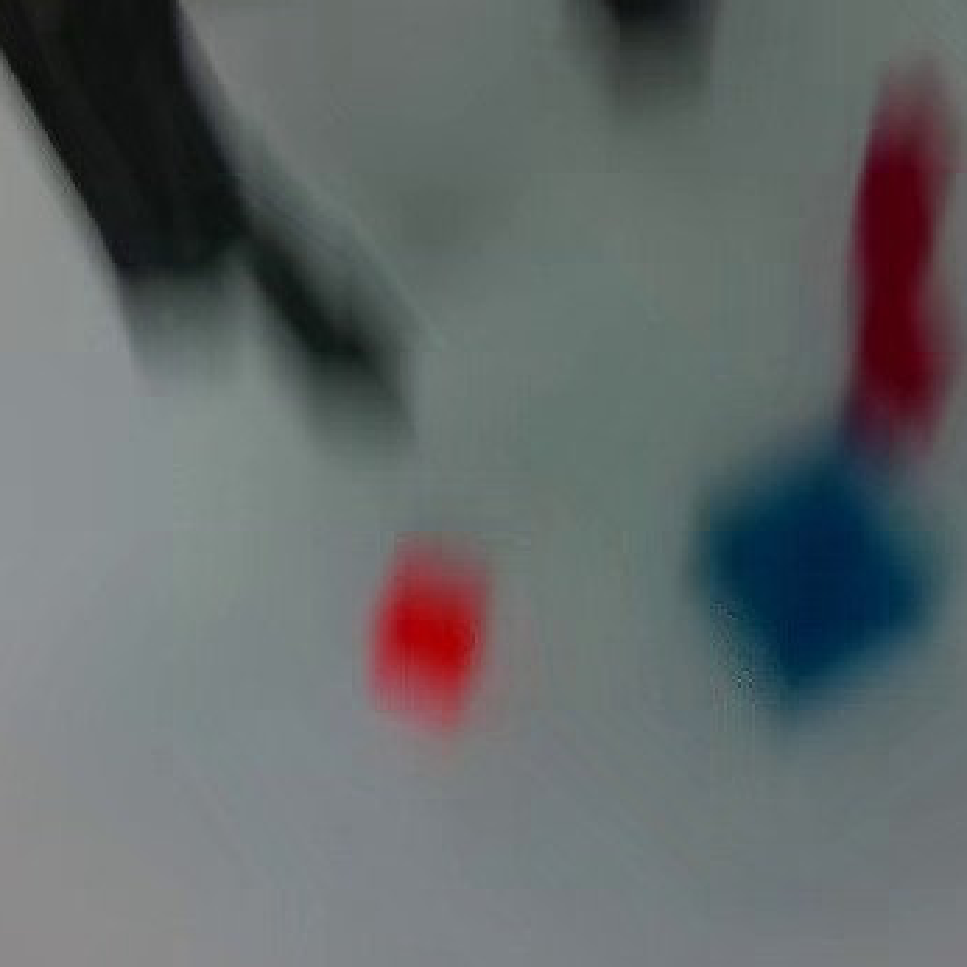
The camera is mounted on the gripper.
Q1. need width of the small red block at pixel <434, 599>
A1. Somewhere near 2.1 cm.

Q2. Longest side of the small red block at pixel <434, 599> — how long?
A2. I'd guess 3.1 cm.

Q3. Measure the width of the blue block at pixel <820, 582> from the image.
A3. About 3.6 cm, judging by the image.

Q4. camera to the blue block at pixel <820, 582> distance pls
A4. Maybe 31.2 cm.

